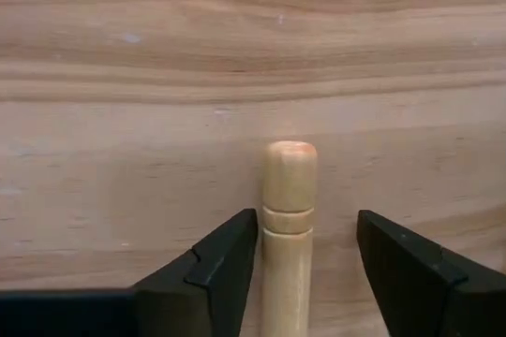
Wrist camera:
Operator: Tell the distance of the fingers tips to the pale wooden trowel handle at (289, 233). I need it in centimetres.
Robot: 2.2 centimetres
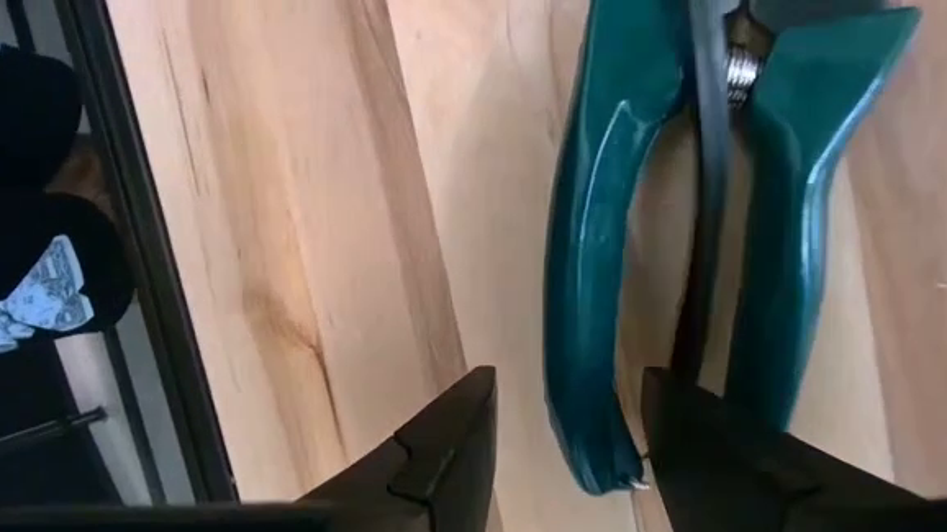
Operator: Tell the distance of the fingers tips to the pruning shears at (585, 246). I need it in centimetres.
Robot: 3.2 centimetres
